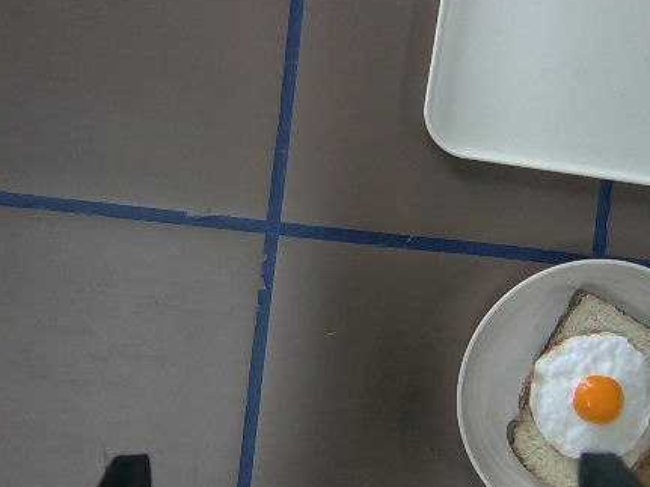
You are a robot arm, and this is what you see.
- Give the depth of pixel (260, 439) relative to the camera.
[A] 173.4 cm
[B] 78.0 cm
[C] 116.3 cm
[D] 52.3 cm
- D
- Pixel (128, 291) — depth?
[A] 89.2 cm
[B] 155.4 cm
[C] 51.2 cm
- C
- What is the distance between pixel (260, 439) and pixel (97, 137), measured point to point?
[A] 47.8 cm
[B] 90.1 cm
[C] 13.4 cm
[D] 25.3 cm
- D
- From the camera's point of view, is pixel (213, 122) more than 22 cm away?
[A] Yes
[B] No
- A
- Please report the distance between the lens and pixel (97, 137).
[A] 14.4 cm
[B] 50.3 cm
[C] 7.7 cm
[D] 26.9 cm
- B
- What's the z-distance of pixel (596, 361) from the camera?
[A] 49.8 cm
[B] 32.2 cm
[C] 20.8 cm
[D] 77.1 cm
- A
